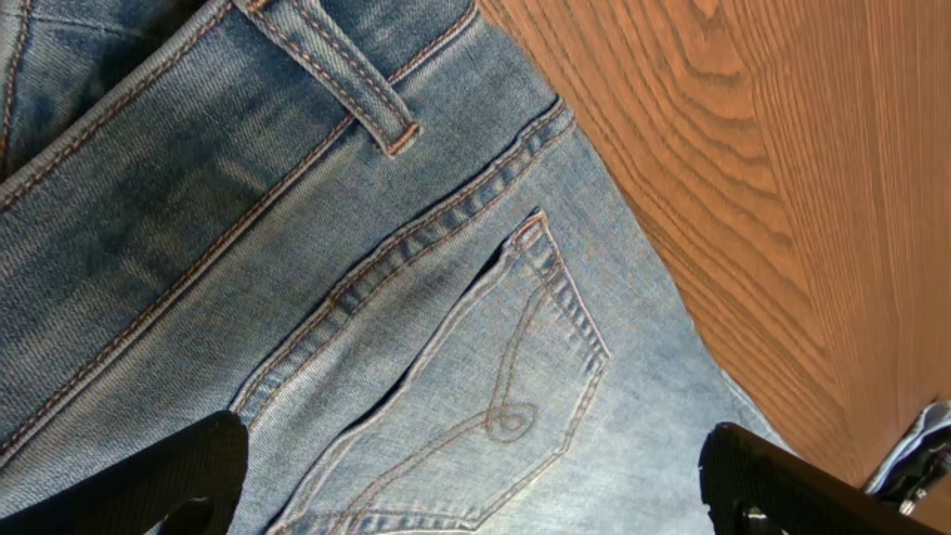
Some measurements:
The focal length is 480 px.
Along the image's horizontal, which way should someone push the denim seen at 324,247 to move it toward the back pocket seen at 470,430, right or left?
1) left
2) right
2) right
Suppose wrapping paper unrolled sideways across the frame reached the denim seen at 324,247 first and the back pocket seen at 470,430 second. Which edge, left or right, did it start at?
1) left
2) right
1) left
